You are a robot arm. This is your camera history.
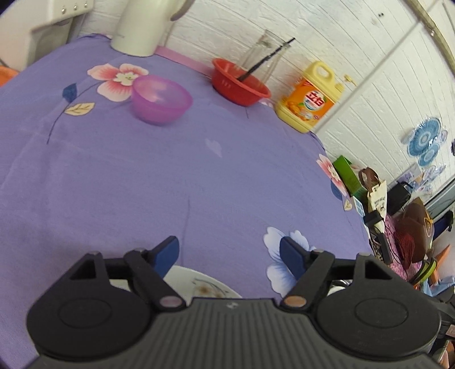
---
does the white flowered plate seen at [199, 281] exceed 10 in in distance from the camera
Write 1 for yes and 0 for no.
0
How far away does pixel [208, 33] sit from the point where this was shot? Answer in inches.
19.7 in
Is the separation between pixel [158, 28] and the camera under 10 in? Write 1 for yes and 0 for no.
0
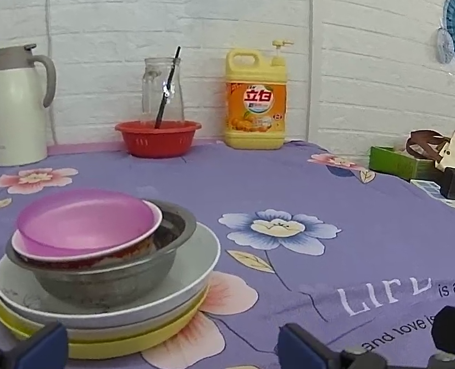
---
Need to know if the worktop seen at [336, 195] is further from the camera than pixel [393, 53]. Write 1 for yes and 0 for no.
0
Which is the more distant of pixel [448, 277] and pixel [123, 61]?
pixel [123, 61]
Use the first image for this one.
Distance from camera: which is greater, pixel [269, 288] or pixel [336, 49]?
pixel [336, 49]
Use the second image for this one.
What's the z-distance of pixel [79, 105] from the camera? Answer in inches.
36.5 in
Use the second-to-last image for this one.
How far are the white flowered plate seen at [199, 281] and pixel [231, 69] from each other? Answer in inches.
20.0 in
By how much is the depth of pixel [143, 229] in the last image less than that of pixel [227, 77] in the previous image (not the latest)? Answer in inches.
6.7 in
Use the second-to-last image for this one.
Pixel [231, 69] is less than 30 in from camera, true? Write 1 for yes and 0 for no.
1
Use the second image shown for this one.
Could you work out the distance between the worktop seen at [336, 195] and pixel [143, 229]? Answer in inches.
16.0 in
